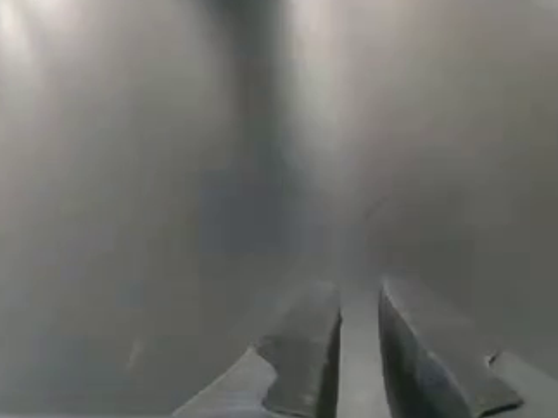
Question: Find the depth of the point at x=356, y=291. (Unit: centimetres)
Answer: 16.7

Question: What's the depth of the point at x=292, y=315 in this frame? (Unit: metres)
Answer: 0.086

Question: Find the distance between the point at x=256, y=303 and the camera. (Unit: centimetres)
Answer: 17.0

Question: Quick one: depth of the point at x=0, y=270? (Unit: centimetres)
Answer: 18.8

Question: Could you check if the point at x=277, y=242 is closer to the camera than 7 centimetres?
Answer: no

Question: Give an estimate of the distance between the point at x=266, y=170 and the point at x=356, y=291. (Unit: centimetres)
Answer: 5.5

